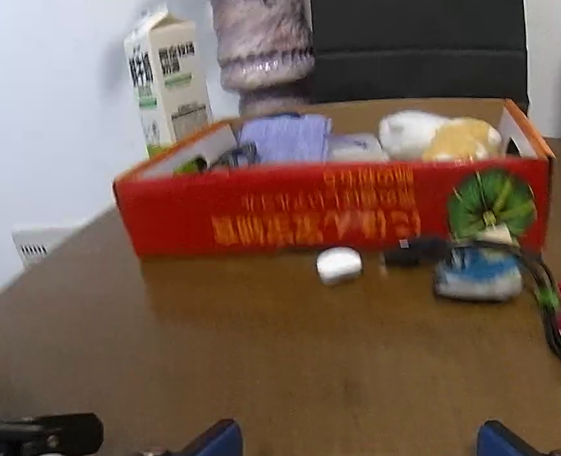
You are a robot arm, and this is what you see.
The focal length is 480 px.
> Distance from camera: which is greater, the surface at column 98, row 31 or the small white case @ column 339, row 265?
the surface at column 98, row 31
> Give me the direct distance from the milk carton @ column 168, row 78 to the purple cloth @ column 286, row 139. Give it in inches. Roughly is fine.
about 9 inches
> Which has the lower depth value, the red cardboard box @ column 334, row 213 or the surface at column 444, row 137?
the red cardboard box @ column 334, row 213
